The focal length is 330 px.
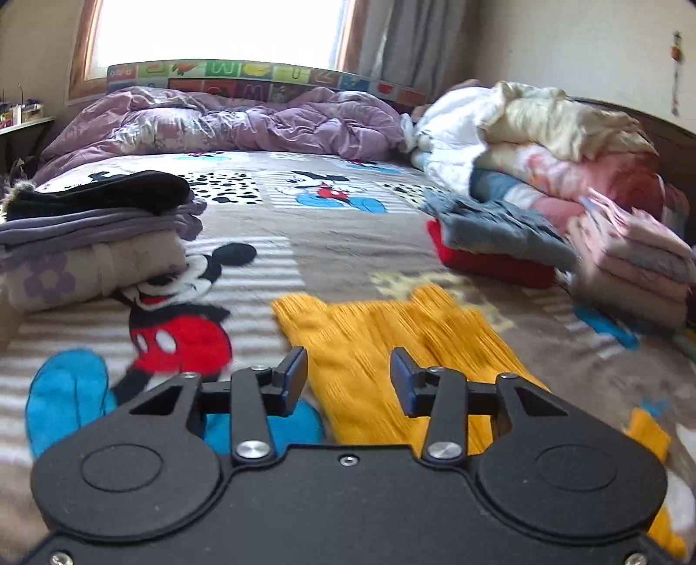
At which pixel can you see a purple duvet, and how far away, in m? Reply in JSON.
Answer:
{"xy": [244, 126], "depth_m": 1.157}

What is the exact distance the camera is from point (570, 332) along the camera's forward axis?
1.136ft

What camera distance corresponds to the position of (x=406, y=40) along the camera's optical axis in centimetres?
144.4

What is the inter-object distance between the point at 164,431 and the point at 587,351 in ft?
1.380

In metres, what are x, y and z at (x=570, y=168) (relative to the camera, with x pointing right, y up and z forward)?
(0.557, 0.282, 0.643)

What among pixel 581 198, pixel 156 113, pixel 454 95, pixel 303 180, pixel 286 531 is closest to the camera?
pixel 286 531

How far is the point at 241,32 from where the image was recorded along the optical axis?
1263mm

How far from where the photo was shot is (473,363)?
0.236 metres

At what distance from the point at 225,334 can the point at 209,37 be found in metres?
1.738

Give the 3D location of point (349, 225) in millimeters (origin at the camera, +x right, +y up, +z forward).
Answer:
(-1, 90, 534)

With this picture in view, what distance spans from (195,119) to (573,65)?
5.828 ft

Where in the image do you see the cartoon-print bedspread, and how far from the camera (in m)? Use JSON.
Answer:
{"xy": [270, 260], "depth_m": 0.383}

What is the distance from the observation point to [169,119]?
3.396 feet

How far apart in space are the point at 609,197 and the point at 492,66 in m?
1.469

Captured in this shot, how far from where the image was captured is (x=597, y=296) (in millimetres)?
409

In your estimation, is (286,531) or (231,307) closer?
(286,531)

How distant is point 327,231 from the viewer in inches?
19.28

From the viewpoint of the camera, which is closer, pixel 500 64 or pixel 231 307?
pixel 231 307

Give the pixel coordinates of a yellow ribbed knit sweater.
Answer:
[387,346]

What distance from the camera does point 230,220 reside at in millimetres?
480
